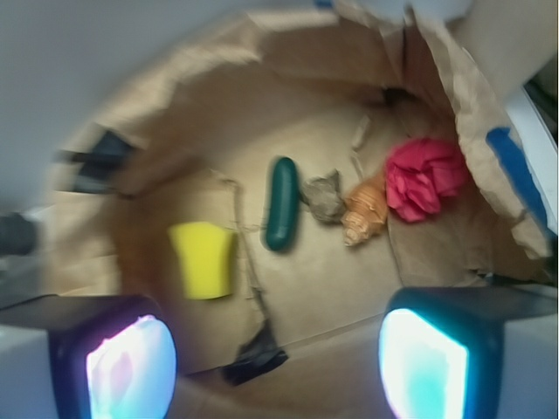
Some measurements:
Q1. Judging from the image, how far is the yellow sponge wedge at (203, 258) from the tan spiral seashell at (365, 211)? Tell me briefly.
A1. Just about 117 millimeters.

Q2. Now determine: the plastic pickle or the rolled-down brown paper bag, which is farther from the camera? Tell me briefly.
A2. The plastic pickle is more distant.

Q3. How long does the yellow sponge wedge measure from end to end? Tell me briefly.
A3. I'd guess 54 millimeters.

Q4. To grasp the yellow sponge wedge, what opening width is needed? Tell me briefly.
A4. The yellow sponge wedge: about 38 millimeters.

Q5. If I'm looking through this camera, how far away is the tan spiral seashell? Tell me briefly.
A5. Maybe 198 millimeters.

